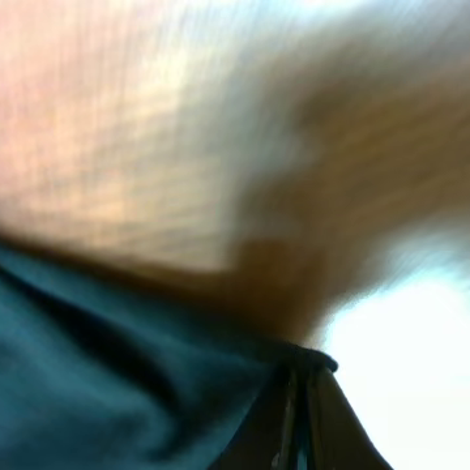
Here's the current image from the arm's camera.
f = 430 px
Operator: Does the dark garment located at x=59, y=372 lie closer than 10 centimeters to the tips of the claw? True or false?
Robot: true
